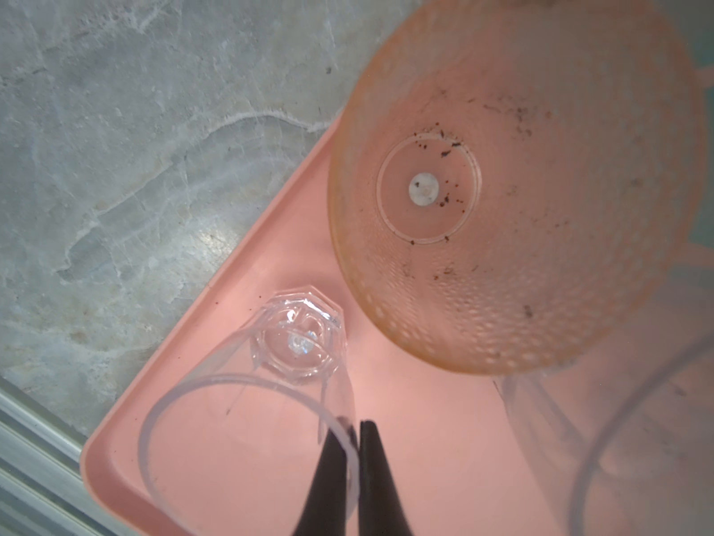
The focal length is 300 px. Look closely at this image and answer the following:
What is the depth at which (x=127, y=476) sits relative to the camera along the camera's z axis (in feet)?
0.573

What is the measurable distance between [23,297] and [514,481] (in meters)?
0.285

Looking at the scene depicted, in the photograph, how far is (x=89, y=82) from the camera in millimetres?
128

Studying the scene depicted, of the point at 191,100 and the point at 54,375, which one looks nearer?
the point at 191,100

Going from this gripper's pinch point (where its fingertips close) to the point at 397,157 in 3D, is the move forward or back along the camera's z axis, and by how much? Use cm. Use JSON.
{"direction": "forward", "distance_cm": 3.8}

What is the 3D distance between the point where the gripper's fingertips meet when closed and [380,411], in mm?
76

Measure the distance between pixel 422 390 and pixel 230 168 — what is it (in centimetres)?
14.2

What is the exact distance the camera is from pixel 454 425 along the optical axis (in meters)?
0.167

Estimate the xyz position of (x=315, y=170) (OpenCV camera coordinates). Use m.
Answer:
(-0.019, -0.040, 0.132)

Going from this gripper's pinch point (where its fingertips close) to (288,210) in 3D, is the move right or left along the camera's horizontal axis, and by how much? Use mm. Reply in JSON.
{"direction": "left", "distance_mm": 29}

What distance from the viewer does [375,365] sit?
15.8 cm

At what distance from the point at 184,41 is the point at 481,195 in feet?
0.456

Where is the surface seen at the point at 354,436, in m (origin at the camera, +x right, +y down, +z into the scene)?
(-0.001, 0.049, 0.094)

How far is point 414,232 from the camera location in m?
0.141

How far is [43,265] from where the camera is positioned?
14.8cm

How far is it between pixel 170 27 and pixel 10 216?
11.6 cm

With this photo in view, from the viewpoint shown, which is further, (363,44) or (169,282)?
(169,282)

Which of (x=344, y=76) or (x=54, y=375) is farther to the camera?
(x=54, y=375)

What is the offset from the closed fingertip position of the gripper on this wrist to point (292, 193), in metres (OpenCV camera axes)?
(-0.026, -0.081, 0.036)

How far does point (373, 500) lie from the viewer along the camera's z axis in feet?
0.211

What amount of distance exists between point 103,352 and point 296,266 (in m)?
0.116

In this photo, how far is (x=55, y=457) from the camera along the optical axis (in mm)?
177

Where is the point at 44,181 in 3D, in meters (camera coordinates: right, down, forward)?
(-0.147, -0.038, 0.138)

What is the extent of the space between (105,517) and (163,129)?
0.227 meters

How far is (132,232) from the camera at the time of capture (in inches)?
5.66
